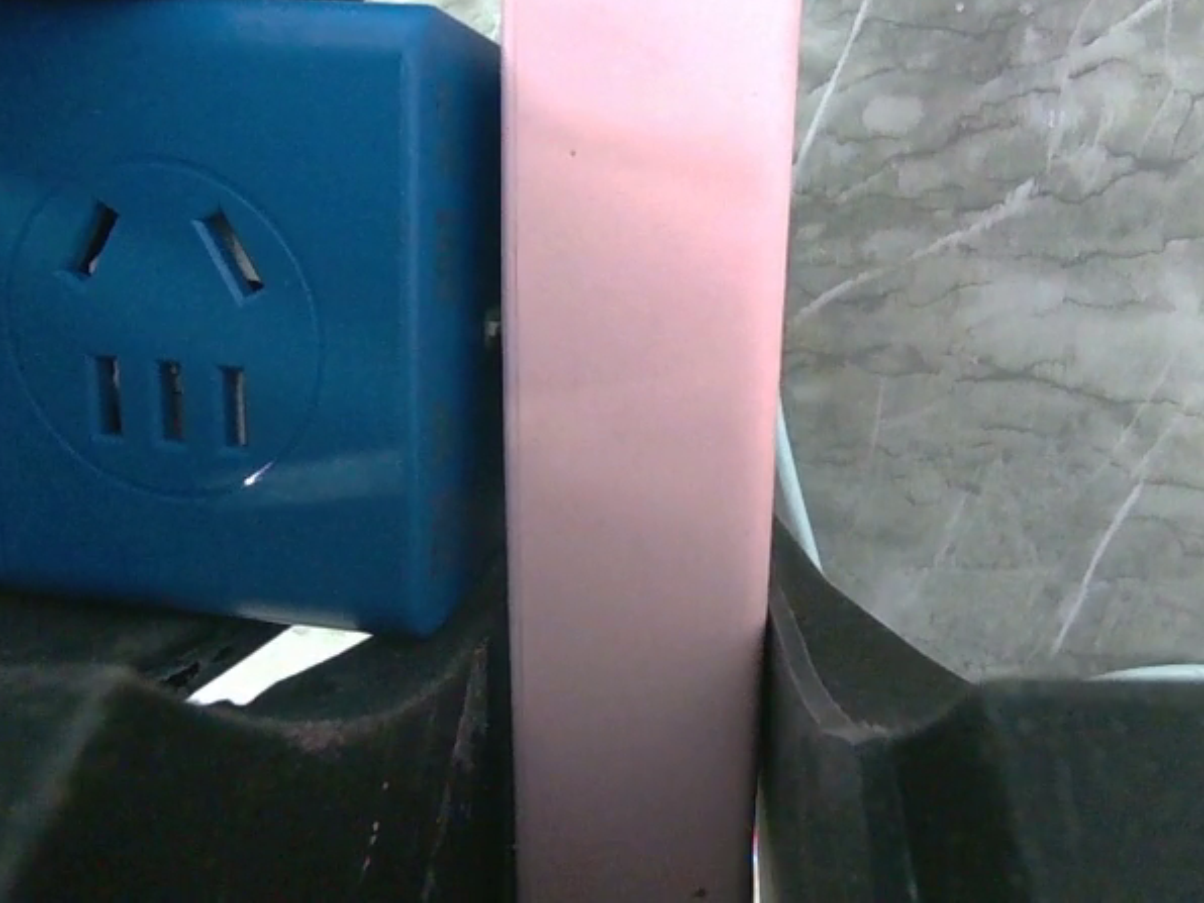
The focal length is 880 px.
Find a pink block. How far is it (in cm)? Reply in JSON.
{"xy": [651, 15], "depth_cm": 7.8}
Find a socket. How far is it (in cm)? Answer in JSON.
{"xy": [164, 186], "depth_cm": 7.6}
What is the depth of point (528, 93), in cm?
8.0
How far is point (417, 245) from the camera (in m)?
0.076
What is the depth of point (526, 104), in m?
0.080
